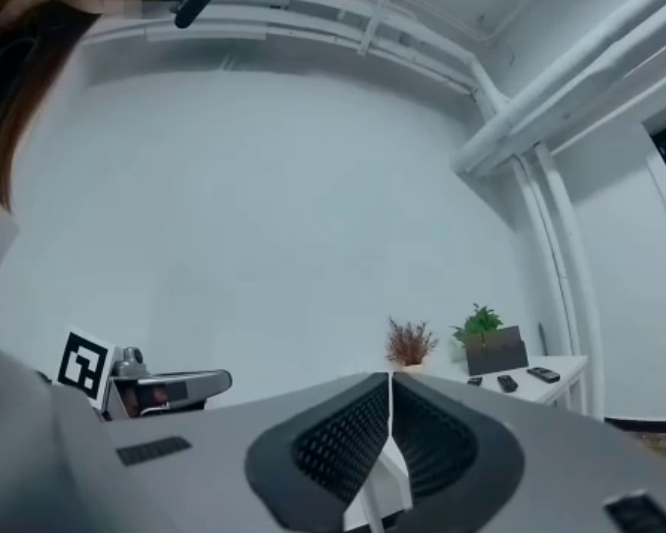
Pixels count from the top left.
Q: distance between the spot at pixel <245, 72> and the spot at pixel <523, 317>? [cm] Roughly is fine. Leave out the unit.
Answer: 251
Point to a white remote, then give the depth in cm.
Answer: White remote not found.
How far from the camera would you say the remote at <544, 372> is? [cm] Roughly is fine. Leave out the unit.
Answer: 48
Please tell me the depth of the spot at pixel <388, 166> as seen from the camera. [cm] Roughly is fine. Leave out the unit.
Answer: 124
